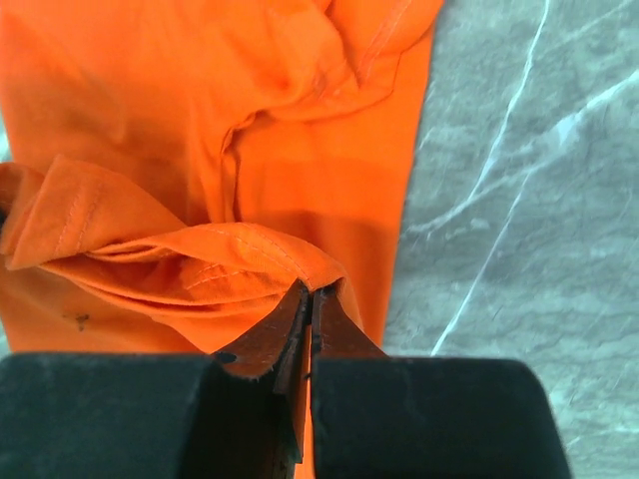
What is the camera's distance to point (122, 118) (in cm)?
19.0

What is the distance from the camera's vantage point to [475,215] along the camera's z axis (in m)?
0.19

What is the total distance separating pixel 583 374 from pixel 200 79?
242 millimetres

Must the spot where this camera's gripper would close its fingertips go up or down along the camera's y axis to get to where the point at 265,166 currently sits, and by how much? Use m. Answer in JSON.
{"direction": "up", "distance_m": 0.053}

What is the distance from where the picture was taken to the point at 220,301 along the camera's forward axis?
0.14 meters

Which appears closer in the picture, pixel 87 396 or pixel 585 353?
pixel 87 396

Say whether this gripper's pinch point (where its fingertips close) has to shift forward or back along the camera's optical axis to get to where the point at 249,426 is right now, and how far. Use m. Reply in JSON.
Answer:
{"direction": "back", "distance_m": 0.099}

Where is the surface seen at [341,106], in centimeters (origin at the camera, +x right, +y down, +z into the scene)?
(0.6, -5.7, 17.2)

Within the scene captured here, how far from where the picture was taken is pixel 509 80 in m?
0.17

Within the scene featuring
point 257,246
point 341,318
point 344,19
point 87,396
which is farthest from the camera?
point 344,19

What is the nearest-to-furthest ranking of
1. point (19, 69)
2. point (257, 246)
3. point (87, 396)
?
point (87, 396) → point (257, 246) → point (19, 69)

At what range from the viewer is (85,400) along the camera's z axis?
0.03 meters

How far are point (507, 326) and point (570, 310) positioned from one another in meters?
0.03

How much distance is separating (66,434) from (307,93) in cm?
15.2

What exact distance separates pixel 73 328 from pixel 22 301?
0.03 meters

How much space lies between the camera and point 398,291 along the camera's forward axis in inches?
8.04

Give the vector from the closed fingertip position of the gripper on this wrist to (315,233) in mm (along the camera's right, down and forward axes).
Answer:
(-1, -21, 45)

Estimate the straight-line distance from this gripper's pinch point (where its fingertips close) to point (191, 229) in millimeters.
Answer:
50

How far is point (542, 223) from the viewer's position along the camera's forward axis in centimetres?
18.8

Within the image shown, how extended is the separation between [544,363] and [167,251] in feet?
0.64

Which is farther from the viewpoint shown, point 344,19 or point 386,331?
point 386,331

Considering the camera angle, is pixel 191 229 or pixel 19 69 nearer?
pixel 191 229

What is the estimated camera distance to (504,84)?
175 mm

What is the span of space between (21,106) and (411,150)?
0.19 meters

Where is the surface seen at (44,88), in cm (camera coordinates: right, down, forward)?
(-13.9, -7.3, 19.1)

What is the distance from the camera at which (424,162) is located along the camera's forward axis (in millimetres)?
187

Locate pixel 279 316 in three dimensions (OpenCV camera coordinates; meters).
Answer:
(-0.013, 0.021, 0.102)
